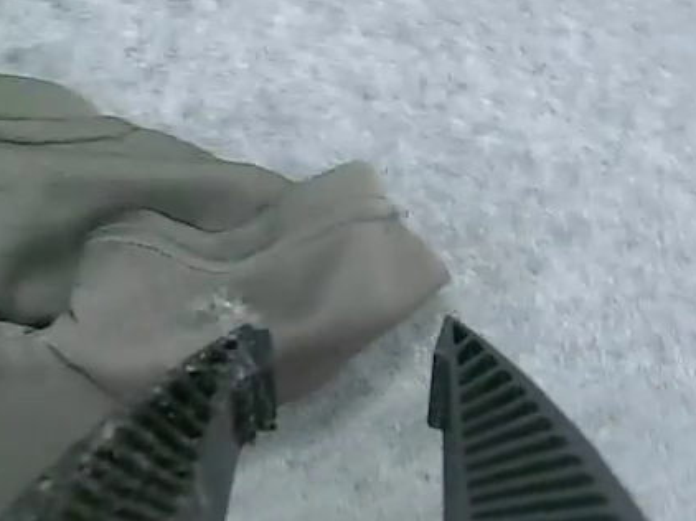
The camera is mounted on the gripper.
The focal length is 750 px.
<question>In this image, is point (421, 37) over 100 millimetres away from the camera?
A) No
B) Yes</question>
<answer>B)</answer>
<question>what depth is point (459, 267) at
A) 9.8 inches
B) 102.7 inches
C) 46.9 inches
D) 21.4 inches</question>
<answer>A)</answer>
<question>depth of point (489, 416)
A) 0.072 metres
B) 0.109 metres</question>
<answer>B)</answer>
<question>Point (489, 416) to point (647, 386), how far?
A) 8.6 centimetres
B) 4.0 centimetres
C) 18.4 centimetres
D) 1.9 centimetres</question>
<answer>C)</answer>
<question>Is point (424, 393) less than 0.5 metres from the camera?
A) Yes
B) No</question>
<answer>A)</answer>
